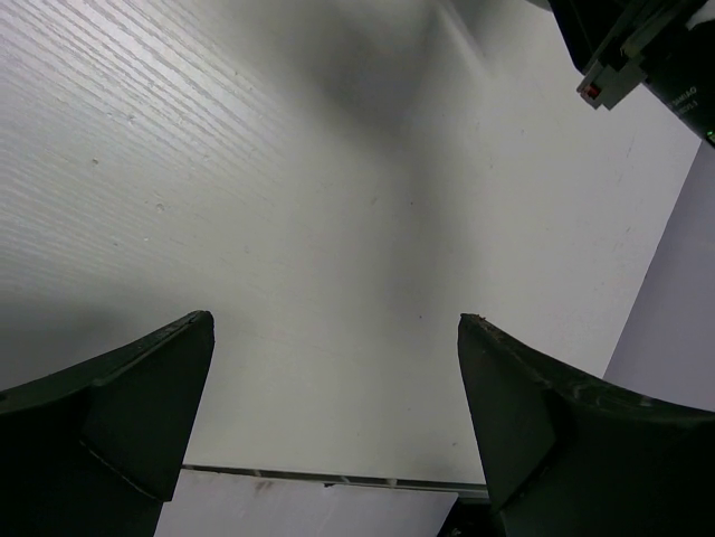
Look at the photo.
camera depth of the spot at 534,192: 44.3 cm
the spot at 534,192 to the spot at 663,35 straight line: 28.6 cm
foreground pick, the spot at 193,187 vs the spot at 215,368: the spot at 193,187
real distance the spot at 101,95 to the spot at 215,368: 15.4 cm
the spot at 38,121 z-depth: 17.8 cm
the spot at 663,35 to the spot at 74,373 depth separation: 7.4 cm
